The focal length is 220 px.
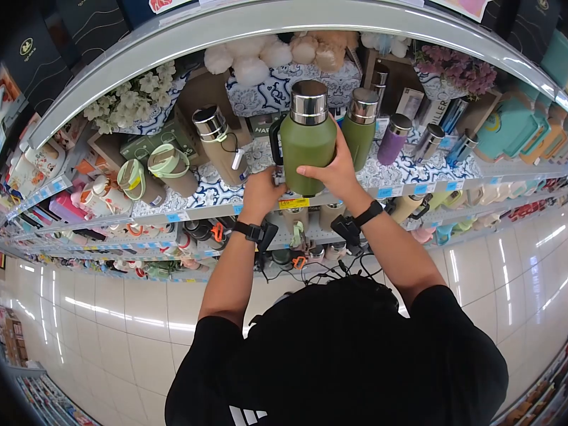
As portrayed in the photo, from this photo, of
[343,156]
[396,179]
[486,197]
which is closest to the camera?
[343,156]

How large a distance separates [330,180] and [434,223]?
91.0cm

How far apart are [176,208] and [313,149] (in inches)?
17.06

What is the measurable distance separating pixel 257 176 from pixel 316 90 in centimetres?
25.5

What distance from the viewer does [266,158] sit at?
60.4 cm

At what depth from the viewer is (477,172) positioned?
50.1 cm

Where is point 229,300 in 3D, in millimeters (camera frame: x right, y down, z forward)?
(-111, 174, 404)

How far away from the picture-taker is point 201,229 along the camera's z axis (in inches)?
32.36

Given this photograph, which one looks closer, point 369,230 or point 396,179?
point 369,230

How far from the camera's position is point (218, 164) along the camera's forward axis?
0.489 m

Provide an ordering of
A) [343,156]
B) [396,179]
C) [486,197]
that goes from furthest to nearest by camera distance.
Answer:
[486,197] → [396,179] → [343,156]

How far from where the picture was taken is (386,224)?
0.394m

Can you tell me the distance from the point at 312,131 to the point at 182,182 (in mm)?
383

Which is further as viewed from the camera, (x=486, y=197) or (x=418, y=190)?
(x=486, y=197)

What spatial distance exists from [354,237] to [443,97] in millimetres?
420

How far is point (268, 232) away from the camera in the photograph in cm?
49.9

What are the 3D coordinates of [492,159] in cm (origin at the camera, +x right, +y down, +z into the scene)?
(72.0, -18.6, 48.0)

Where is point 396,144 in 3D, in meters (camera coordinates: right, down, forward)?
(0.275, -0.170, 0.467)

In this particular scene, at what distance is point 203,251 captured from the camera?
1.051 m

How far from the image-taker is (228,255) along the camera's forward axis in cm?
43.6

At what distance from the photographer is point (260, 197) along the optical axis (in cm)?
48.2

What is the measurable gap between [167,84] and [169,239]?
715 mm

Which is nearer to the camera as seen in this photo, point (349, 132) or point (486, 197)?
point (349, 132)
